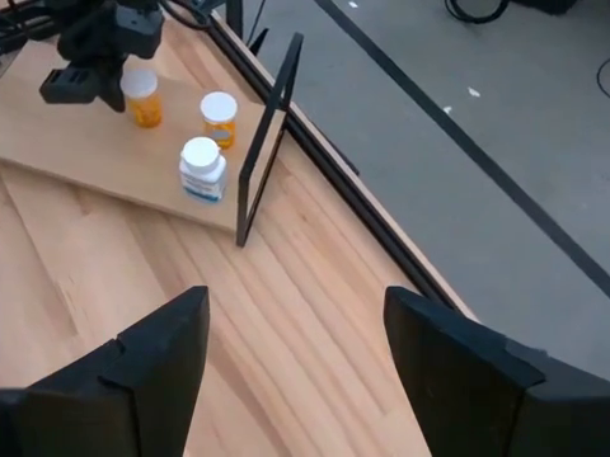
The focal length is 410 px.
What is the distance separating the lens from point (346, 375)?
500 millimetres

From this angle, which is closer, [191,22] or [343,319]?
[343,319]

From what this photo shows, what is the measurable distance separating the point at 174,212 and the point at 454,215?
53.36 inches

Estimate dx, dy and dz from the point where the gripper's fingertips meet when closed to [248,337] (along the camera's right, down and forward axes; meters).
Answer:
(-0.069, 0.114, 0.390)

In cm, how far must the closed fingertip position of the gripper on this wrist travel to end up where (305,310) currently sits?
42.3

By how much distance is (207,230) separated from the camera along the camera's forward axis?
0.545 m

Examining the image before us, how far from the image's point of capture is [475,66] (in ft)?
6.537

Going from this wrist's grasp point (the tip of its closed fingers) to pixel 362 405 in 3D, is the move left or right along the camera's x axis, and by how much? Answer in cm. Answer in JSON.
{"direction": "right", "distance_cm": 6.7}

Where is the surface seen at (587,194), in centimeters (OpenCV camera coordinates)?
(113.3, -13.6, 178.5)

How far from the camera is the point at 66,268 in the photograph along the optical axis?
1.618ft

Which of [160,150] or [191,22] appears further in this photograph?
[191,22]

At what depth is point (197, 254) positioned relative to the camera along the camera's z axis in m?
0.530

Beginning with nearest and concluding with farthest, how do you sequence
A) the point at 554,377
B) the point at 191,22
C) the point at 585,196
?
1. the point at 554,377
2. the point at 191,22
3. the point at 585,196

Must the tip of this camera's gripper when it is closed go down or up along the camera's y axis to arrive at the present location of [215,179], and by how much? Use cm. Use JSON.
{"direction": "up", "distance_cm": 7.5}

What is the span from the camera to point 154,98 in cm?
50.3

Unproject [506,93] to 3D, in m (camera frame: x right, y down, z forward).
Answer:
(0.895, -0.607, 1.948)

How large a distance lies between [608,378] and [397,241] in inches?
53.25

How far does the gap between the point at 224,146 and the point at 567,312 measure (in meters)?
1.499

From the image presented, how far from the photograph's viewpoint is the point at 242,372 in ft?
1.578

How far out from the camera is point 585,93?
6.624ft

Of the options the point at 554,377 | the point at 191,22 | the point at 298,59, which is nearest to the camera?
the point at 554,377

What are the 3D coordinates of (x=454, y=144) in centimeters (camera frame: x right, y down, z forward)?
(61.3, -35.1, 178.8)

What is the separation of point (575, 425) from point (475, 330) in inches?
1.10

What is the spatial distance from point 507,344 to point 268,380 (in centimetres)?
44.3

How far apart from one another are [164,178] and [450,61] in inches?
72.17

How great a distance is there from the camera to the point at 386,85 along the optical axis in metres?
1.867

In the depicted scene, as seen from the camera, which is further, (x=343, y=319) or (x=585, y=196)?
(x=585, y=196)
